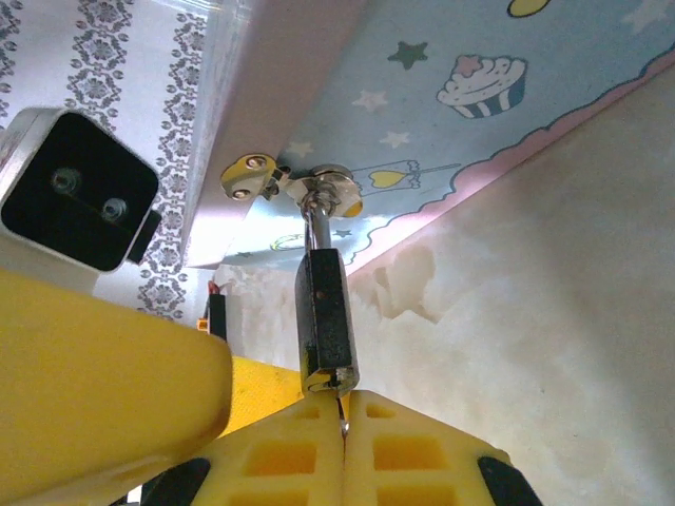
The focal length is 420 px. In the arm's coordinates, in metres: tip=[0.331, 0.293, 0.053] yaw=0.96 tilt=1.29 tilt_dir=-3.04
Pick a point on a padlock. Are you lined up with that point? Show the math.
Padlock: at (324, 316)
Going straight down, the gripper lands at: (485, 413)
Offset right in the picture: about 0.008 m (measured in the arm's xy plane; from this camera angle, the point appears left of the landing spot)
Offset up in the picture: about 0.020 m
Picture right, in the arm's axes = (cos(yaw), sin(yaw)) = (cos(0.96), sin(0.96)) = (0.574, 0.819)
Picture up, in the arm's axes = (-sin(yaw), cos(yaw)) = (-0.819, 0.574)
Move = offset right * picture right + offset up * picture up = 0.008 * (0.574, 0.819) + 0.020 * (-0.819, 0.574) = (-0.012, 0.018) m
Target = tip + move = (0.331, 0.293) + (-0.012, 0.018) = (0.319, 0.311) m
Distance to move = sqrt((-0.012)^2 + 0.018^2) = 0.022 m
Lined up (within 0.02 m)? 0.022 >= 0.02, so no
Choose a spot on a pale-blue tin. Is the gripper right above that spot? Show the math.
Pale-blue tin: at (474, 105)
Going straight down, the gripper lands at: (485, 413)
Offset right in the picture: about 0.042 m (measured in the arm's xy plane; from this camera angle, the point appears left of the landing spot)
Offset up in the picture: about 0.057 m
Picture right, in the arm's axes = (cos(yaw), sin(yaw)) = (cos(0.96), sin(0.96)) = (0.574, 0.819)
Picture up, in the arm's axes = (-sin(yaw), cos(yaw)) = (-0.819, 0.574)
Move = offset right * picture right + offset up * picture up = 0.042 * (0.574, 0.819) + 0.057 * (-0.819, 0.574) = (-0.023, 0.067) m
Target = tip + move = (0.331, 0.293) + (-0.023, 0.067) = (0.308, 0.360) m
Distance to move = sqrt((-0.023)^2 + 0.067^2) = 0.071 m
Lined up (within 0.02 m)? 0.071 >= 0.02, so no
